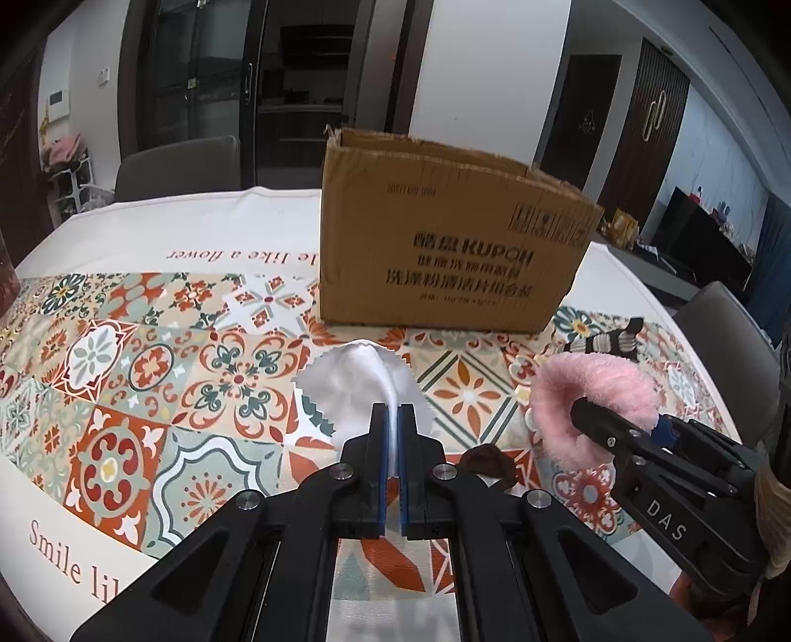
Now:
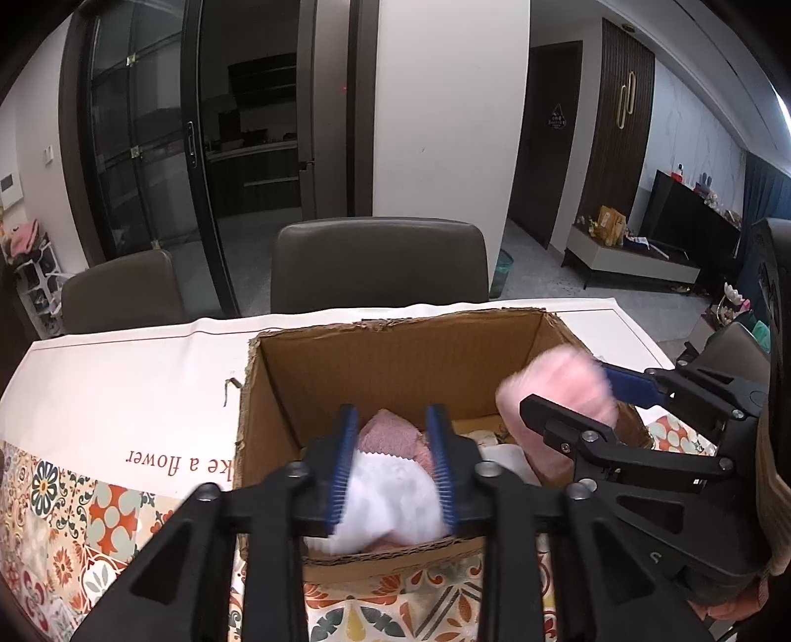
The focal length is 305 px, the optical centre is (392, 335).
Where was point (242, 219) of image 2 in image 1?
[272, 172]
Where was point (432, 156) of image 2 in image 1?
[463, 126]
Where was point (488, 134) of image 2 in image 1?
[515, 116]
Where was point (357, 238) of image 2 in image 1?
hidden
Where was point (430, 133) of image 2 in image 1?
[464, 106]
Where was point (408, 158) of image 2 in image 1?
[441, 124]
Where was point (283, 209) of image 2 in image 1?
[313, 168]
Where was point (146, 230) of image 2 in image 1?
hidden
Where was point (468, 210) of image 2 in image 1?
hidden
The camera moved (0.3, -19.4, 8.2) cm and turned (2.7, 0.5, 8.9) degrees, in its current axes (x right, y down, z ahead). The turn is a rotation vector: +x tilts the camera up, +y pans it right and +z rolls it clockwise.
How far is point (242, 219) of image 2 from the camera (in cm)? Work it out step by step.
In image 1: (272, 172)
Lens distortion: too large to triangulate
Estimated depth ≈ 281.1 cm
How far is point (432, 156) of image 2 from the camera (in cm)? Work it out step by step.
In image 1: (463, 126)
Lens distortion: too large to triangulate
Estimated depth ≈ 102.2 cm
